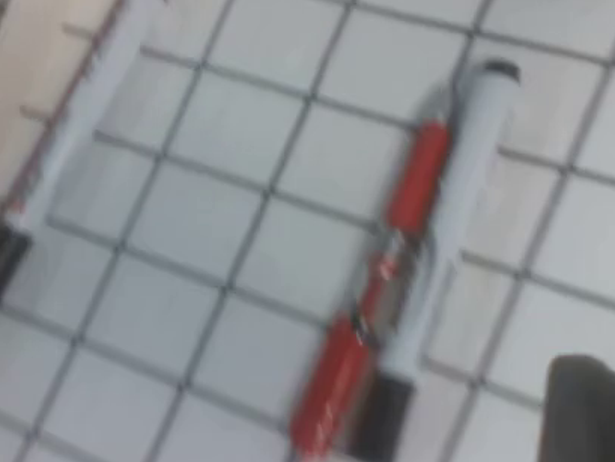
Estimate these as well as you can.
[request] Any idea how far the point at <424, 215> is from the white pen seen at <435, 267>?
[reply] 0.019 m
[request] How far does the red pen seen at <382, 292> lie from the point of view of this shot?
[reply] 0.315 m
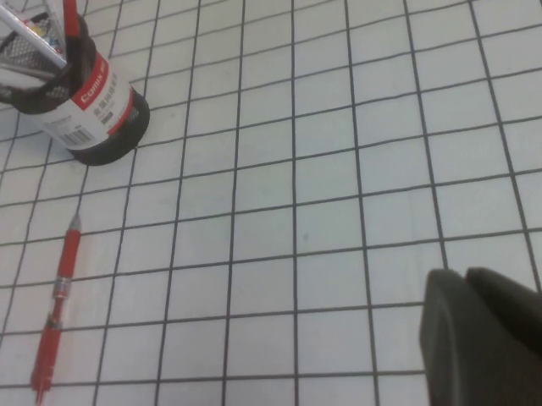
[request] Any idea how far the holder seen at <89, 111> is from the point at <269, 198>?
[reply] 0.160 m
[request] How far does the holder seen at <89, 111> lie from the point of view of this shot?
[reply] 0.406 m
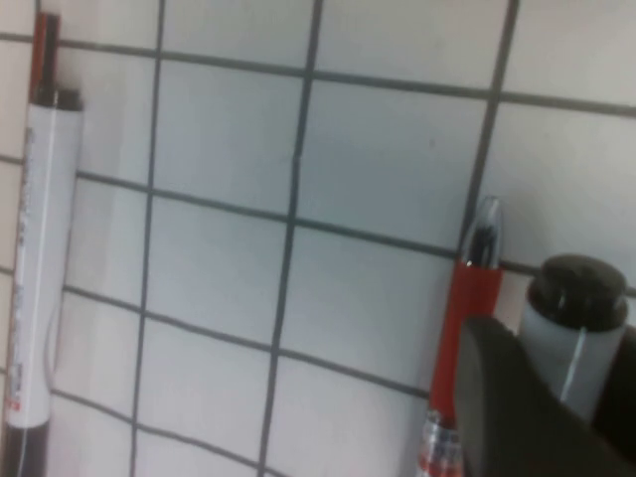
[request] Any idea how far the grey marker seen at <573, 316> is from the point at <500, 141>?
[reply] 0.065 m
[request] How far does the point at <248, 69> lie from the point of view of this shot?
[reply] 0.179 m
